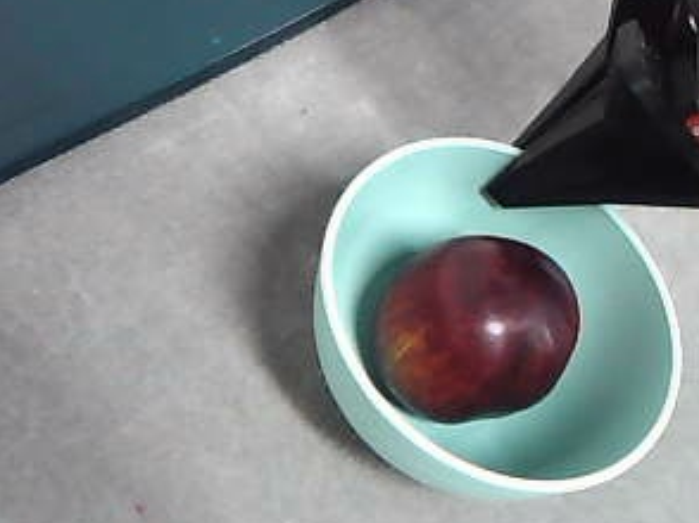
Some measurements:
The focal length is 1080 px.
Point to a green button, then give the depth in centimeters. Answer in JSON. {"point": null, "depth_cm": null}
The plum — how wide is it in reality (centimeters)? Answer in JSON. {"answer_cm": 6.4}
